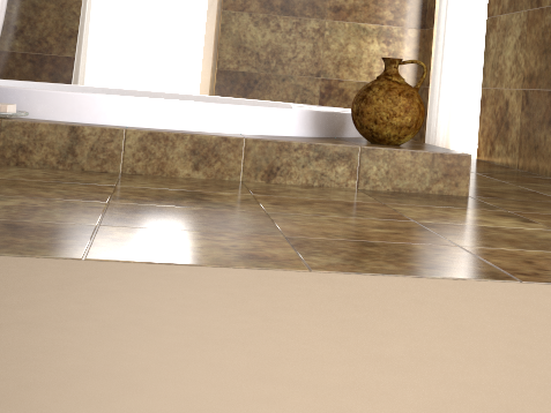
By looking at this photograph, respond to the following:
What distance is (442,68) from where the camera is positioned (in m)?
5.47

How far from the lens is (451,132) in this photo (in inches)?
208

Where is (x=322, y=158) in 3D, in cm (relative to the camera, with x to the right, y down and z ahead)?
(14, -14, 288)

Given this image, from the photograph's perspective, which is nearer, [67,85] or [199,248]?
[199,248]

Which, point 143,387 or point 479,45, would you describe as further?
point 479,45

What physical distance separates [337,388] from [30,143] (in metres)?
1.99

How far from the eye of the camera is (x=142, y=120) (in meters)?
2.94

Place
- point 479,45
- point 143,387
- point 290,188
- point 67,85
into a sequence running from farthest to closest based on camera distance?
point 479,45 → point 67,85 → point 290,188 → point 143,387

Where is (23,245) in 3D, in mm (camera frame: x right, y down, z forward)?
(-380, 53, 1579)

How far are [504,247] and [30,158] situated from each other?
1409mm

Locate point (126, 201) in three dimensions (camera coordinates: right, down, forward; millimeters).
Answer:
(-319, -16, 2209)

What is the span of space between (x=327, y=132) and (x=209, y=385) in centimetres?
237

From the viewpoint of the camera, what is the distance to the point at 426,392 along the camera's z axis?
97cm

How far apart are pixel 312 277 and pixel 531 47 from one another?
3078mm

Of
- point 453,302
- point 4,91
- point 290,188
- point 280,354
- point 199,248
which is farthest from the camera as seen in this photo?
point 4,91

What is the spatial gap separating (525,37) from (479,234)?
8.20ft

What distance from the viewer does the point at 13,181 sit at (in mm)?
2413

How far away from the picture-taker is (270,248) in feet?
5.65

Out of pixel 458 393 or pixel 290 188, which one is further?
pixel 290 188

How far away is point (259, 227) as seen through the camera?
1958mm

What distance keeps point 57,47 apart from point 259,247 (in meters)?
4.45

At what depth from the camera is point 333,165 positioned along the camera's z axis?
114 inches

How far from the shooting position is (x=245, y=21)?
5972 mm
